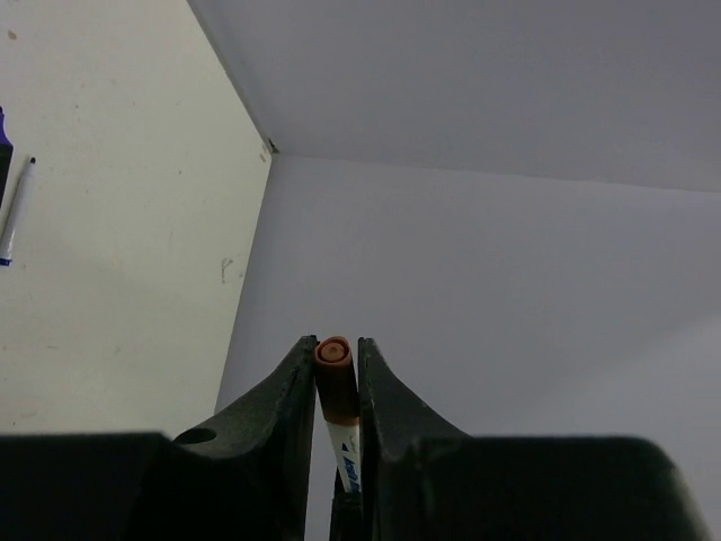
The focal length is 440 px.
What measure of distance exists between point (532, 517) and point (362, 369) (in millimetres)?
85

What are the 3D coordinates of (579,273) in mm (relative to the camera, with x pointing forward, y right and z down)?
(830, 403, -1)

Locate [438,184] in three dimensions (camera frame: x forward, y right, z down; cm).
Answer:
(90.8, 14.7, -18.5)

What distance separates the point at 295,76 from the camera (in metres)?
0.692

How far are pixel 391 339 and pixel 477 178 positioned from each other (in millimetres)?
375

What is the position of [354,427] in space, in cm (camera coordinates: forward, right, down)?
(14.1, -0.4, 4.9)

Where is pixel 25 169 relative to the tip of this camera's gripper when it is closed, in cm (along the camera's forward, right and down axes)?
(19.3, -26.1, -10.6)

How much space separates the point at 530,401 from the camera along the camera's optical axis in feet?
2.536

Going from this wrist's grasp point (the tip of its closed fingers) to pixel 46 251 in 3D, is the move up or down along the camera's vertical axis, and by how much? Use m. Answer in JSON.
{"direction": "up", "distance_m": 0.043}

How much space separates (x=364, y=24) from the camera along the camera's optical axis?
57.2cm

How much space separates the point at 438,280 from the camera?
852 millimetres

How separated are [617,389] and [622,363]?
47mm

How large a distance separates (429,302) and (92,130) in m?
0.604

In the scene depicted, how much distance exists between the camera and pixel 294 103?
76.2cm

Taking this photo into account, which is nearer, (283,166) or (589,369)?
(589,369)

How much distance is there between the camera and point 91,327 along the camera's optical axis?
438 mm

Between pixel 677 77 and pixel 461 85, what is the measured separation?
0.939 ft

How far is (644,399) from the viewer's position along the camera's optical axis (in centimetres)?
75.4

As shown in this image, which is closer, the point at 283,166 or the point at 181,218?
the point at 181,218

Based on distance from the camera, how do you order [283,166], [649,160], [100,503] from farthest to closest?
[283,166], [649,160], [100,503]

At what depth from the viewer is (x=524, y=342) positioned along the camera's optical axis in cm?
80.4

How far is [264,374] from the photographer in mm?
822

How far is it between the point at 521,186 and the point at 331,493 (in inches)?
26.97

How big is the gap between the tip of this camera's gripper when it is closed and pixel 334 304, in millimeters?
707

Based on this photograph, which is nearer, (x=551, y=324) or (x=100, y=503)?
(x=100, y=503)

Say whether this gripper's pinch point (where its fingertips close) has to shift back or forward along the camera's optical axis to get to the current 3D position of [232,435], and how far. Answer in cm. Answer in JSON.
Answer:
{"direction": "back", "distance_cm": 7.3}

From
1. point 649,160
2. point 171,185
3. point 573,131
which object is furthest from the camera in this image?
point 649,160
